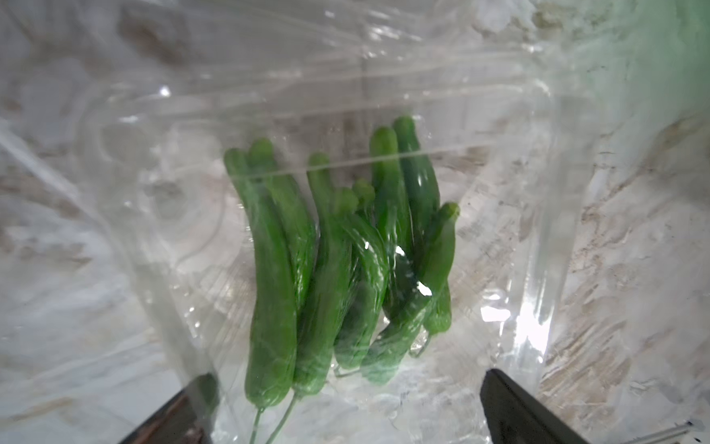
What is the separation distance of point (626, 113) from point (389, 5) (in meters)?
0.186

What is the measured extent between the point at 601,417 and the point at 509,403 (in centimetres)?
45.3

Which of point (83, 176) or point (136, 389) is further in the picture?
point (136, 389)

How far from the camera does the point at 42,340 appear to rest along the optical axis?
0.389ft

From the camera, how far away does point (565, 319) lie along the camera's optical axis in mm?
254

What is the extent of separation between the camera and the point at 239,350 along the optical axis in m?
0.153

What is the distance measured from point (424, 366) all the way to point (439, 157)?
15.0 centimetres

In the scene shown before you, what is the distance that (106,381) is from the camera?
134 mm

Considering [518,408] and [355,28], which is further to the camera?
[355,28]

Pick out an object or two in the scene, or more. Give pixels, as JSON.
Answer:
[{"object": "peppers", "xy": [274, 294]}]

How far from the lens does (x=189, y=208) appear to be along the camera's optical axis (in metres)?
0.121

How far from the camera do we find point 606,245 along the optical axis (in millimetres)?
236

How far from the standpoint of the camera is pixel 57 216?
0.107m

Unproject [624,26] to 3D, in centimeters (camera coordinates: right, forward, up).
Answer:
(16.1, 16.7, 10.9)

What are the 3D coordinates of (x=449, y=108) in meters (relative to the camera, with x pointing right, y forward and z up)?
(0.050, 0.147, 0.057)

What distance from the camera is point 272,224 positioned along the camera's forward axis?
0.374ft

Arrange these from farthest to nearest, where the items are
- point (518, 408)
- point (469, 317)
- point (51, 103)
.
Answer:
1. point (469, 317)
2. point (51, 103)
3. point (518, 408)

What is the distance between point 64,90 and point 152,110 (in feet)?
0.086
